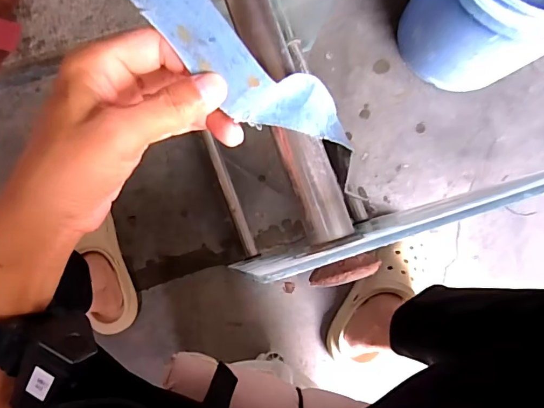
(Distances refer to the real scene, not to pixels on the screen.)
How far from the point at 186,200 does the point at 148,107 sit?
0.595 m

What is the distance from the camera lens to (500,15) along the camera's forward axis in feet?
2.120

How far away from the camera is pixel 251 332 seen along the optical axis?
773 millimetres

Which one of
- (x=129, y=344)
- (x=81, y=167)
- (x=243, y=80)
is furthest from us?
(x=129, y=344)

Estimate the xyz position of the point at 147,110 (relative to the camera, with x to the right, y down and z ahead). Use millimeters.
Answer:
(-59, -44, 188)

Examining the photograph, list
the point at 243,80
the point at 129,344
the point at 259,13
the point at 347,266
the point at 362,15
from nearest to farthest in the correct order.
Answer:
the point at 243,80, the point at 347,266, the point at 259,13, the point at 129,344, the point at 362,15

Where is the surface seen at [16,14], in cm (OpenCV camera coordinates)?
(-46.2, -34.3, 68.1)

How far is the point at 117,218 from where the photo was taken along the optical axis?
2.457 ft

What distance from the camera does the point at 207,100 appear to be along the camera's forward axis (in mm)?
206

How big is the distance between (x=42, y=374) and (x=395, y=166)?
749 millimetres

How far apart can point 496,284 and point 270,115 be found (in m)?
0.774

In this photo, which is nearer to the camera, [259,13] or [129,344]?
[259,13]

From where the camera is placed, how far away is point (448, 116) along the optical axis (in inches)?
34.63

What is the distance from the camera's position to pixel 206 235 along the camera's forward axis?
2.523ft

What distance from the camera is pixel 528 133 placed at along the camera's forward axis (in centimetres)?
87.8

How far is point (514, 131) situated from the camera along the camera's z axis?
879 millimetres

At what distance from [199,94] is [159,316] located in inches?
24.39

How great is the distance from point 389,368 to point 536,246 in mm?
374

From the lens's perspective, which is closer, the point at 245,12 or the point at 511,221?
the point at 245,12

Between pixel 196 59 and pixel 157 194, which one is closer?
pixel 196 59

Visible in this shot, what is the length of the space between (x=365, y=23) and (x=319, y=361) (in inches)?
25.61

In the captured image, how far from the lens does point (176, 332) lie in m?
0.737

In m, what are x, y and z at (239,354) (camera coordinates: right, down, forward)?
(-0.066, 0.279, 0.762)
